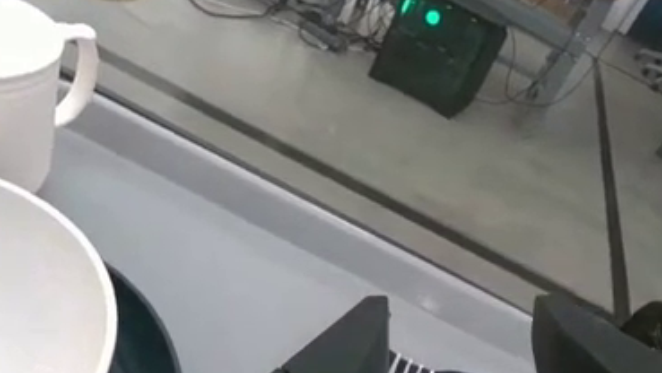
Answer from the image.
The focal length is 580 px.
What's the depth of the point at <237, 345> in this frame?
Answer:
Approx. 0.30 m
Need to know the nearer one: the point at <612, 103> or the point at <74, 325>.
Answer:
The point at <74, 325>
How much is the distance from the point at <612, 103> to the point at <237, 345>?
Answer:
Approx. 3.98 m
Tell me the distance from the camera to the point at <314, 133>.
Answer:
Approx. 2.11 m
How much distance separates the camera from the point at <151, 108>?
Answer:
Approx. 1.90 m
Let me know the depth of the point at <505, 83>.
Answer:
Approx. 3.13 m
